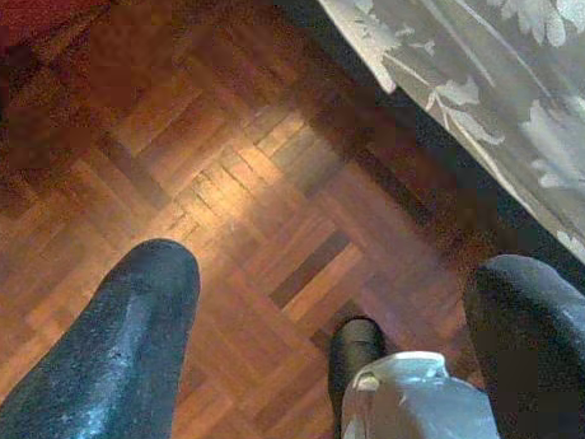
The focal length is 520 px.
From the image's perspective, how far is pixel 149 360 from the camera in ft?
0.223

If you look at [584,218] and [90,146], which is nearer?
[584,218]

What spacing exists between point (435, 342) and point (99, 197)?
0.466m

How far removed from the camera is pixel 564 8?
0.290 metres

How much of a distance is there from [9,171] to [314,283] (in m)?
0.425

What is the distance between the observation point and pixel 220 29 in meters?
0.683

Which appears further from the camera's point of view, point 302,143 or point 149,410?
point 302,143

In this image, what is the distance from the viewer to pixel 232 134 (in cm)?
66.8

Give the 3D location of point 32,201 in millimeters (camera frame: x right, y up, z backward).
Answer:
(-340, 23, -677)

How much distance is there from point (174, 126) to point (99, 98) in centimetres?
10.8

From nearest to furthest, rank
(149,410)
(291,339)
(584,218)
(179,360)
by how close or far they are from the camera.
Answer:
1. (149,410)
2. (179,360)
3. (584,218)
4. (291,339)

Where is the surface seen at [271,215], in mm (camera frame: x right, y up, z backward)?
(-27, 4, -661)

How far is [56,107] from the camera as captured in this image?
0.688 metres

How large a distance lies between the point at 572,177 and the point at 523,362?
1.189 feet

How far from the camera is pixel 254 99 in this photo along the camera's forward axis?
26.37 inches

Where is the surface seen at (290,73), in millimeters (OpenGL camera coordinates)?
(-3, 186, -669)

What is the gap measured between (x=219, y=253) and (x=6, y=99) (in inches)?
13.76

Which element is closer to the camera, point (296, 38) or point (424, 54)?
point (424, 54)

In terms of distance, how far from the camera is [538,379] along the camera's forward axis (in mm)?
75

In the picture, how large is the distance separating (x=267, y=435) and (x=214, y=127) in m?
0.394

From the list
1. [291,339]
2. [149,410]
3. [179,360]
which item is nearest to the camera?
[149,410]

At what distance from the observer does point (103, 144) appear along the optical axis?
679 millimetres

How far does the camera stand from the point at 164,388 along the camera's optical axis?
0.077 m
